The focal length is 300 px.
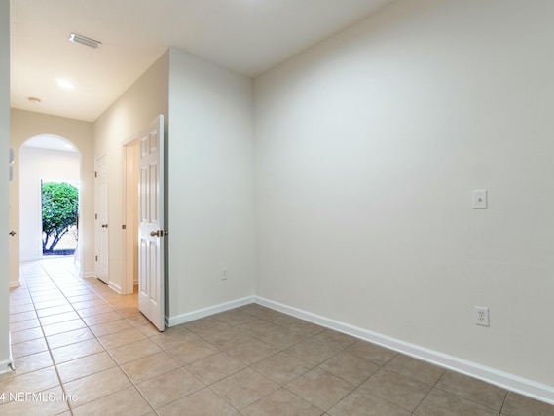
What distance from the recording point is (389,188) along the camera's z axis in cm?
249

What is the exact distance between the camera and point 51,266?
6665mm

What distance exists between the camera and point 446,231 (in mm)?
2178

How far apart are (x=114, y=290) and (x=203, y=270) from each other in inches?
78.2

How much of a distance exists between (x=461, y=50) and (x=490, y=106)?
1.58 ft

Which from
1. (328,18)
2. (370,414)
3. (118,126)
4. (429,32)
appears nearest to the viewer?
(370,414)

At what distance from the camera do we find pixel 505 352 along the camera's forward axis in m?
1.91

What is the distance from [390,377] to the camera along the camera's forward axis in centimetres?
206

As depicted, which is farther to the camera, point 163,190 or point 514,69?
point 163,190

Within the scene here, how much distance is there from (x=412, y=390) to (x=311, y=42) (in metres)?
3.16

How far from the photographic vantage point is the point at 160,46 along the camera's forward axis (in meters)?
3.12

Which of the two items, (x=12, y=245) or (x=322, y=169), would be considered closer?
(x=322, y=169)

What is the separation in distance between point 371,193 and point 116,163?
3.80 meters

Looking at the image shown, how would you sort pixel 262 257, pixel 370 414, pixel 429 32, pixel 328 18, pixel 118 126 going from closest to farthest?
pixel 370 414 → pixel 429 32 → pixel 328 18 → pixel 262 257 → pixel 118 126

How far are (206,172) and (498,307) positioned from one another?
2901mm

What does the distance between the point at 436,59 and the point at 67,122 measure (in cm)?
591

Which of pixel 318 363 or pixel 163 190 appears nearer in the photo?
pixel 318 363

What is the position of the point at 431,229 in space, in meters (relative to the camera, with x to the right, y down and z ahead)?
(1.19, 0.16, 2.25)

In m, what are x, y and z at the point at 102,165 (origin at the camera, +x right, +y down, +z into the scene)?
(-2.93, -0.72, 5.04)

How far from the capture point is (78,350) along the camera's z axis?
8.28 feet

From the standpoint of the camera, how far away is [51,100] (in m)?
4.60

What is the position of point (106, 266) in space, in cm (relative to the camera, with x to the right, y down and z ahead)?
(-272, 93, 479)

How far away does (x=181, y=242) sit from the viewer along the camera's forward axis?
10.5 feet
